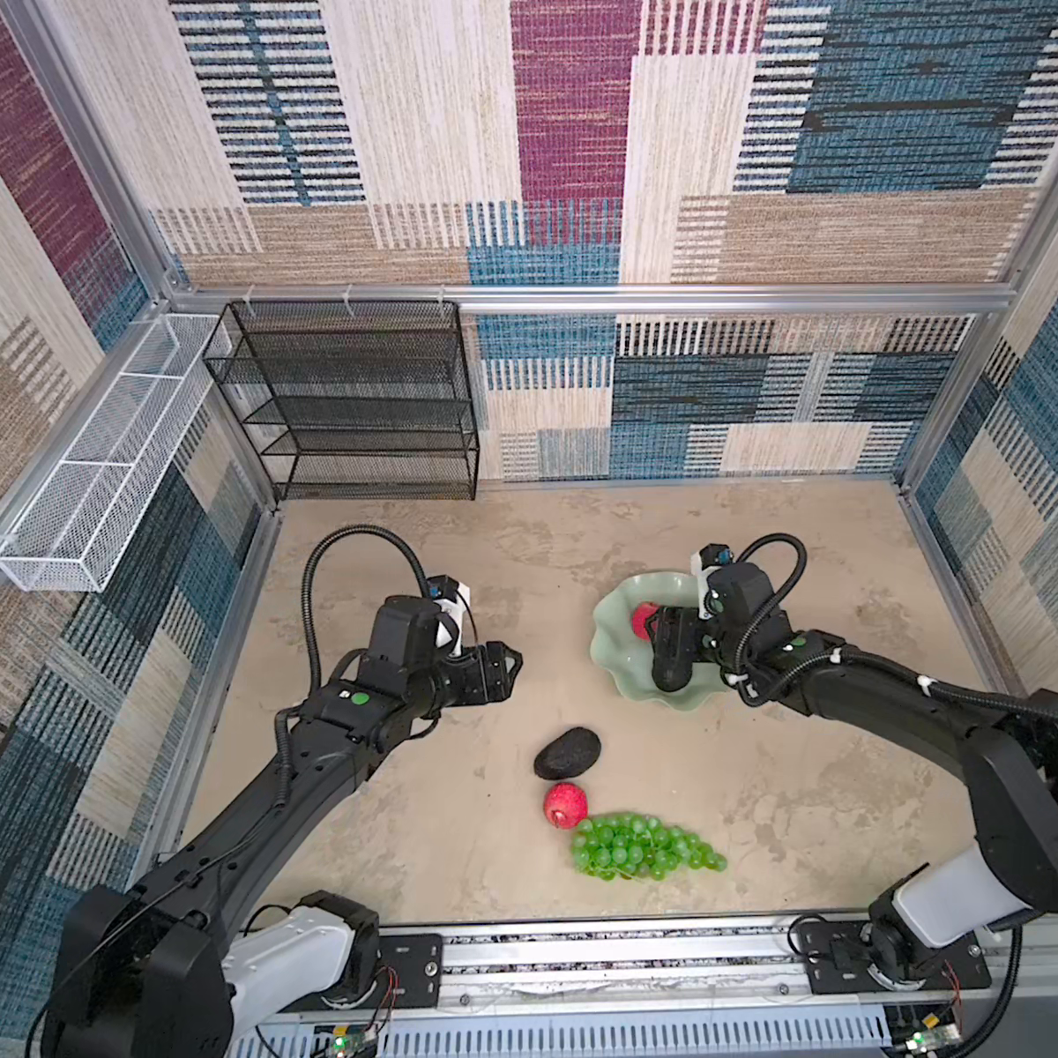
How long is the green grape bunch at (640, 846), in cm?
17.1
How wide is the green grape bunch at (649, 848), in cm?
7.2
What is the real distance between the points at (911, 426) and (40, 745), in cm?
134.5
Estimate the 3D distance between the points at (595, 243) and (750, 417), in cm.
42.6
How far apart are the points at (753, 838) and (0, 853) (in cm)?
82.4
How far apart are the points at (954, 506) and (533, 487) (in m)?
0.74
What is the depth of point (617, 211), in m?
0.89
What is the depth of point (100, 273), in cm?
84.0
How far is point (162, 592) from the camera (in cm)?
94.9
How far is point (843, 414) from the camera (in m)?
1.17
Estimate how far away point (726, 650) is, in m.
0.76
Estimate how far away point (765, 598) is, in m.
0.70
